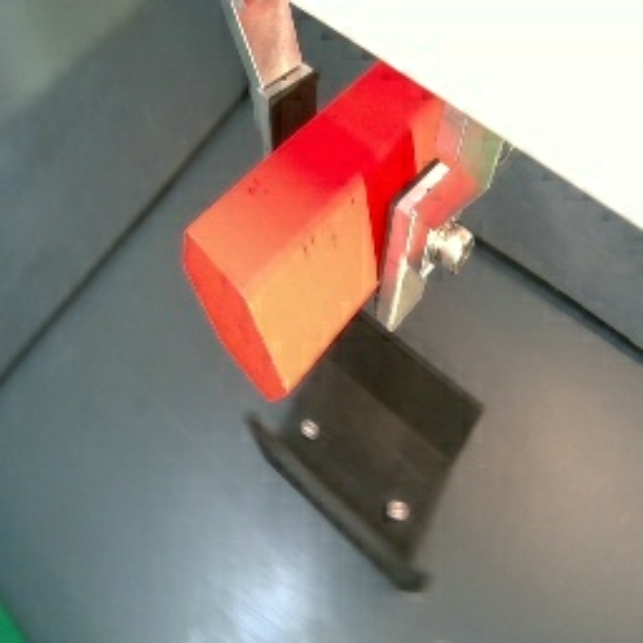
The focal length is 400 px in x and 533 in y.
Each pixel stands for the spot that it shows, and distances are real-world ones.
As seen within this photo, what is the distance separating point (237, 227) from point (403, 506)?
0.696ft

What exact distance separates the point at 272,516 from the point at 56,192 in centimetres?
27.3

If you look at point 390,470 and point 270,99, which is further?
point 390,470

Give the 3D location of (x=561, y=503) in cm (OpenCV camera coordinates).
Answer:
(17.8, 9.7, 28.1)

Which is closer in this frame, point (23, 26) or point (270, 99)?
point (270, 99)

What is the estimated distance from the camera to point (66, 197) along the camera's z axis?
1.109 feet

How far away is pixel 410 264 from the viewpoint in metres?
0.123

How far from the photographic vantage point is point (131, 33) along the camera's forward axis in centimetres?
35.5

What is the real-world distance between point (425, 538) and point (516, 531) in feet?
0.211

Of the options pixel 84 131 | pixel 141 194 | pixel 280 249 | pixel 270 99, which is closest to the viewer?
pixel 280 249

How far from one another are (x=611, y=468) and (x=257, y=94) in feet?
1.037

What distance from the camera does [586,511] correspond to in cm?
27.9

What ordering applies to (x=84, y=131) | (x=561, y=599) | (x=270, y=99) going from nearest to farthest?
1. (x=270, y=99)
2. (x=561, y=599)
3. (x=84, y=131)

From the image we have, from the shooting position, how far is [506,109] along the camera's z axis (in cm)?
6.9

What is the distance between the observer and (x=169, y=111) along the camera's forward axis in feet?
1.254

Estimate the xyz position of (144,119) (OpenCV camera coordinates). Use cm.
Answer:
(-16.0, -14.5, 36.9)

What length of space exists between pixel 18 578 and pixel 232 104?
365 millimetres

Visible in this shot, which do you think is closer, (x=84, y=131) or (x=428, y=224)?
(x=428, y=224)

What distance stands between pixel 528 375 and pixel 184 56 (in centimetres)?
38.5

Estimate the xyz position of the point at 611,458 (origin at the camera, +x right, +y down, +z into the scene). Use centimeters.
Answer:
(22.2, 7.5, 29.0)

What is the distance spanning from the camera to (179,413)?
0.314m

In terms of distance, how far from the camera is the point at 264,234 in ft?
0.369

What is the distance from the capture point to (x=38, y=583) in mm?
274
